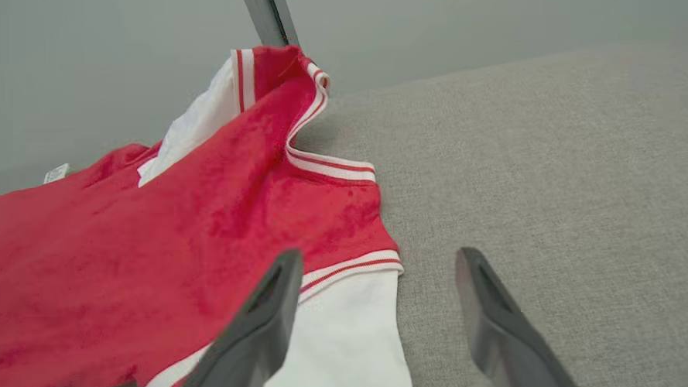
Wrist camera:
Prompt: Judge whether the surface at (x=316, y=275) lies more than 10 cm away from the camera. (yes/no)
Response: Yes.

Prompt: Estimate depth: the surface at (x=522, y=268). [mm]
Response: 213

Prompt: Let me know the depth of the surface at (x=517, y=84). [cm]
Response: 35.7

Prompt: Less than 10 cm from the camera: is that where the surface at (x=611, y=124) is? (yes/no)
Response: No.

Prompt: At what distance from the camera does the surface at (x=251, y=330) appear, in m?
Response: 0.079

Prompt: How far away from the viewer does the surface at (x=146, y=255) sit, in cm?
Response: 27.3

